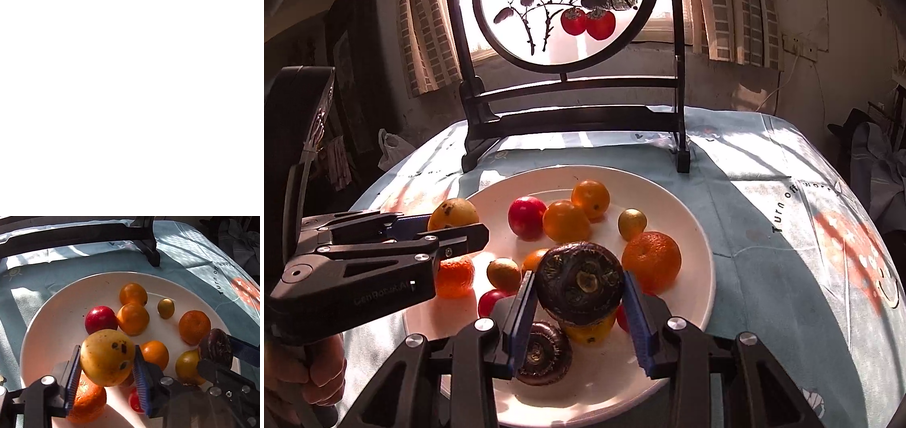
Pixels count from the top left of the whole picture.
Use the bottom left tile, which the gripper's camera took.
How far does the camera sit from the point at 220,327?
0.21 meters

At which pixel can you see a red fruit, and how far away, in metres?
[101, 319], 0.180 metres

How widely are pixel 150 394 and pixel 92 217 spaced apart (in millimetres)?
948

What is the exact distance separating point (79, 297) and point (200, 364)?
171 millimetres

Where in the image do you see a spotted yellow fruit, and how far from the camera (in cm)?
(106, 357), 9.6 cm

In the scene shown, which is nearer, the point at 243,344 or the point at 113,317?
the point at 243,344

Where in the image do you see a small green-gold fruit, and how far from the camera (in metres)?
[166, 308], 0.229 metres

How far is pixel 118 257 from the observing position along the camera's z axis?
12.97 inches

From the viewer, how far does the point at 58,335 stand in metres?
0.18

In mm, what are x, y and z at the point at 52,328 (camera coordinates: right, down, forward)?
(-91, 9, 182)

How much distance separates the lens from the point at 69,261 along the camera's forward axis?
0.960 ft

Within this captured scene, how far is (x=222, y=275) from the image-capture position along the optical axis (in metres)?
0.34

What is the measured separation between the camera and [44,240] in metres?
0.26

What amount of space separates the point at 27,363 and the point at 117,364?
10.1 cm

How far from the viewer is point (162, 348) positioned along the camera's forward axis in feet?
0.55

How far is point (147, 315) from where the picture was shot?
20.2 centimetres

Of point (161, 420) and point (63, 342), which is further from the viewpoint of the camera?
point (63, 342)

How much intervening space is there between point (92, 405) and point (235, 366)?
0.17m

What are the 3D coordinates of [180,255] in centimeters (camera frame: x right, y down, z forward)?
(12.7, -15.5, 36.7)

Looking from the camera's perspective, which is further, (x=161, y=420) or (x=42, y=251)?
(x=42, y=251)

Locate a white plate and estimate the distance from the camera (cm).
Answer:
(52, 324), 18.4 cm
